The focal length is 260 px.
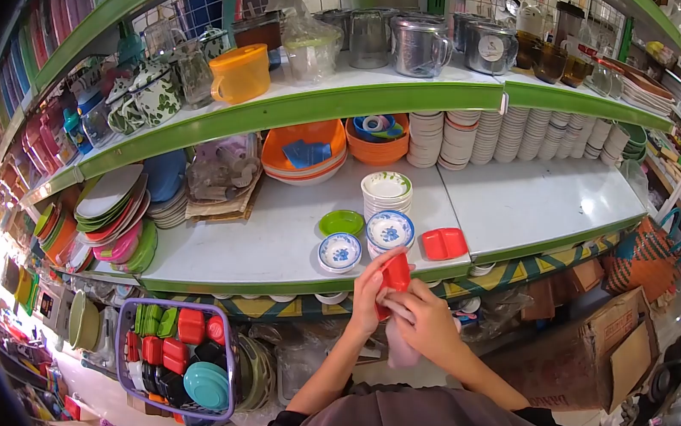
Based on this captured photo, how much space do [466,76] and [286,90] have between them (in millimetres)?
275

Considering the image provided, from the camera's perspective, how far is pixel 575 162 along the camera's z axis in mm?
671

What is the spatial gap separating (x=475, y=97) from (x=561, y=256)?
669 millimetres

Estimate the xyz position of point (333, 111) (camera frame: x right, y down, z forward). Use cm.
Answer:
(-1.2, -14.0, 34.8)

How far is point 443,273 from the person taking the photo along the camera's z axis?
0.54 metres

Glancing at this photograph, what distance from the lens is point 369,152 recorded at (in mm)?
672

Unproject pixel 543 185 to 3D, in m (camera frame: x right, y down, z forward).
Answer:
(0.613, -0.079, 0.622)

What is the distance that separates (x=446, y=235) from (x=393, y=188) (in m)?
0.17

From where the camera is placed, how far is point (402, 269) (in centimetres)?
39.9

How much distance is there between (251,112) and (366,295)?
300mm

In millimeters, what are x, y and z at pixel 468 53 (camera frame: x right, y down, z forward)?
(207, -266, 339)

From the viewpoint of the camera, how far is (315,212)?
0.66m

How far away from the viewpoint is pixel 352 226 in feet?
1.97

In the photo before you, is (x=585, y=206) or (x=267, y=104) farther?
(x=585, y=206)

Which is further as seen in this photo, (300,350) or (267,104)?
(300,350)

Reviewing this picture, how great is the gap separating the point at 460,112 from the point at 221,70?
1.770 ft

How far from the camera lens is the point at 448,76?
334 millimetres

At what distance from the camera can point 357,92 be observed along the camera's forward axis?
0.31 m

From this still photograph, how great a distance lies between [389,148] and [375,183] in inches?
7.03

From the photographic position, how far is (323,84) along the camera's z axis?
34.6 centimetres
